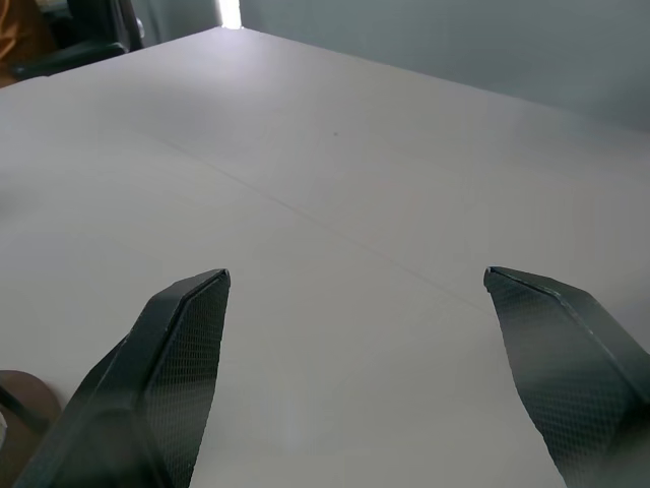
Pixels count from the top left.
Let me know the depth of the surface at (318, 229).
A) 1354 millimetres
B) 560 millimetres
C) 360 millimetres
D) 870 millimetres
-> C)
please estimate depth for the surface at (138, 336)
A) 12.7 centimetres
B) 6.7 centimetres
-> B)
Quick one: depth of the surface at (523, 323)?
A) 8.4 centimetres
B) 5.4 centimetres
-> A)
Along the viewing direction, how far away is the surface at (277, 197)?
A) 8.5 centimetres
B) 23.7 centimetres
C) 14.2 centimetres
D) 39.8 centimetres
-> D)
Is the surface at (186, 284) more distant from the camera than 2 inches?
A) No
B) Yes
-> B)
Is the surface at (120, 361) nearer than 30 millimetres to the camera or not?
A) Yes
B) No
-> B)
